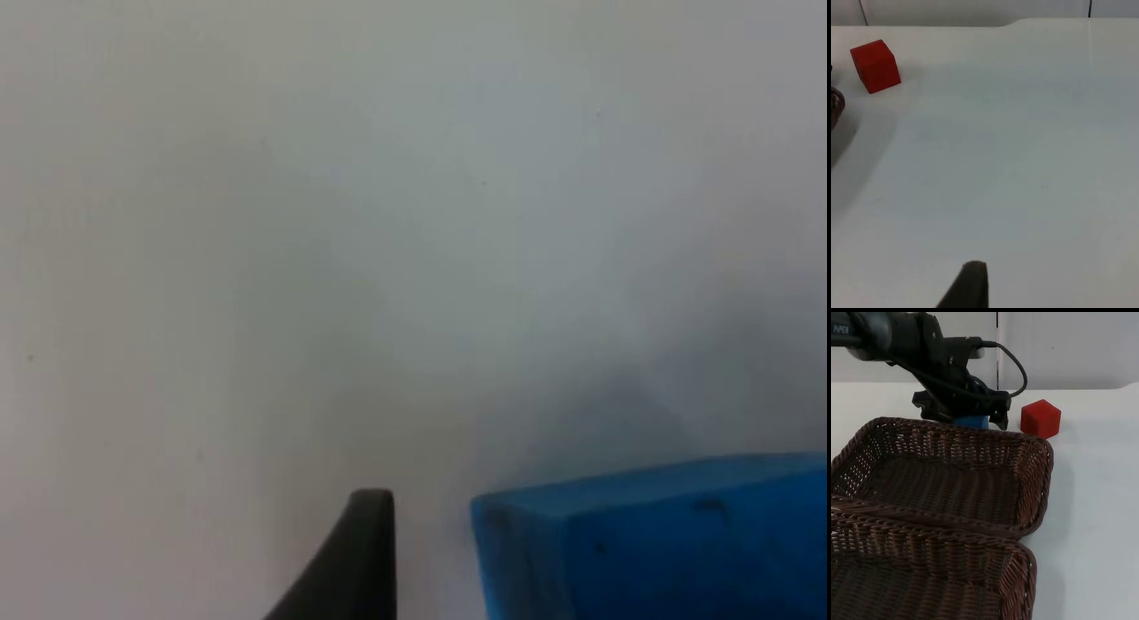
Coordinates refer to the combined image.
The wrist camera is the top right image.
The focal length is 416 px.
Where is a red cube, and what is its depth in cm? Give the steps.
Pixel: (875, 66)
Opposite edges: (857, 72), (895, 59)
Span in the image = √((895 − 857)² + (72 − 59)²) = 40 px
Physical span ≈ 5.3 cm
Distance from the camera = focal length × physical span ÷ span in the image = 416 × 5.3 ÷ 40 = 55.1 cm
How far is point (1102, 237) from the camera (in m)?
0.44
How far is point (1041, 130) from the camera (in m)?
0.55
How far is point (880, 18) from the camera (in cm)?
74.9
